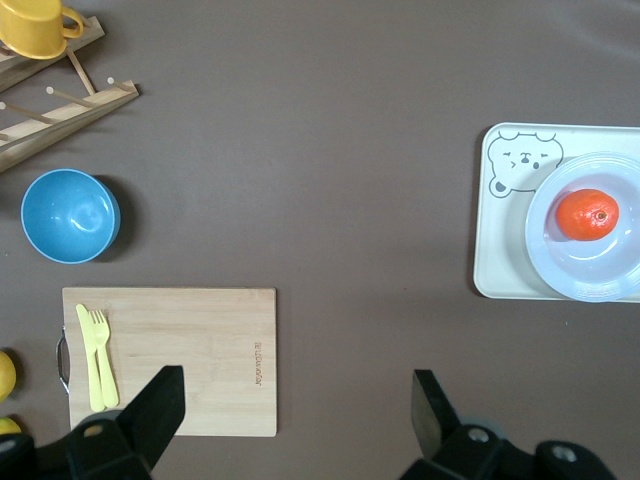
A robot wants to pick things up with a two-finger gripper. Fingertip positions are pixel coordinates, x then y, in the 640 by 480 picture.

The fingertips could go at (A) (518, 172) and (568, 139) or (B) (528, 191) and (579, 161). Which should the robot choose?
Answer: B

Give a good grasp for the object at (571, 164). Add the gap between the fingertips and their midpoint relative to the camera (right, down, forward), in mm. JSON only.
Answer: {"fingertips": [[547, 163], [558, 184]], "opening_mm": 37, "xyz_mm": [348, -106, 583]}

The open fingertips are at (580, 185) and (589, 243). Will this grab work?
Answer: Yes

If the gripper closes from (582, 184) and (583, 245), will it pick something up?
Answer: Yes

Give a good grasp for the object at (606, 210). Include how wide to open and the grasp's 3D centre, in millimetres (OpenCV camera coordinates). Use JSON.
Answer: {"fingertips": [[581, 245], [585, 184]], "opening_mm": 90, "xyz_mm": [385, -43, 569]}

